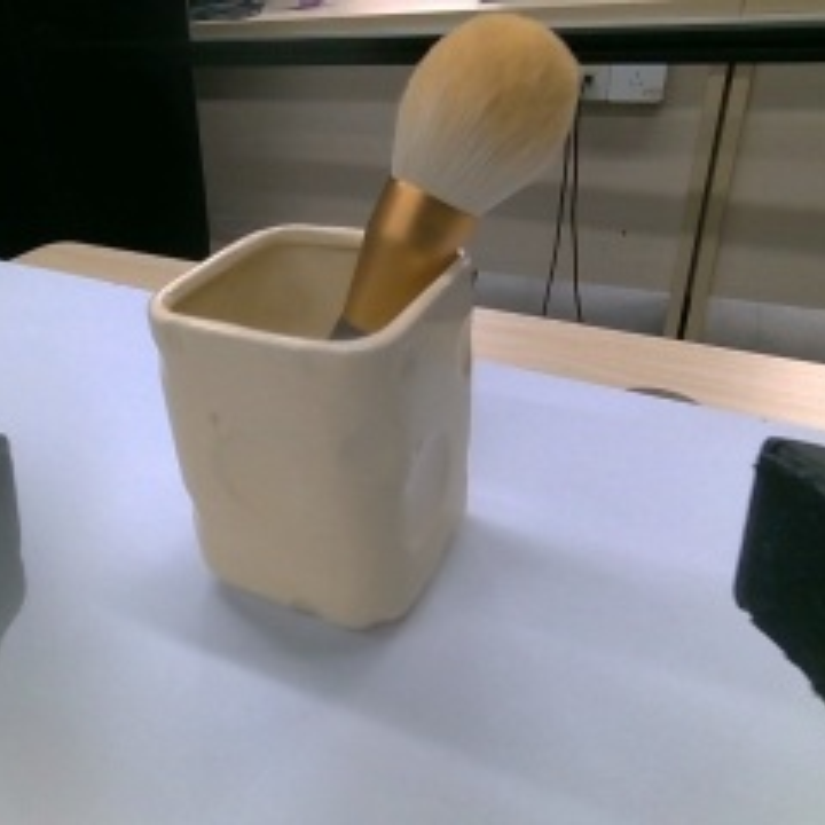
> Is the cup seen at <321, 424> small enough across to fit a 20 cm opening?
yes
> How far into the scene is the copper ferrule seen at <417, 232>, counting from the camera?
About 22 cm.
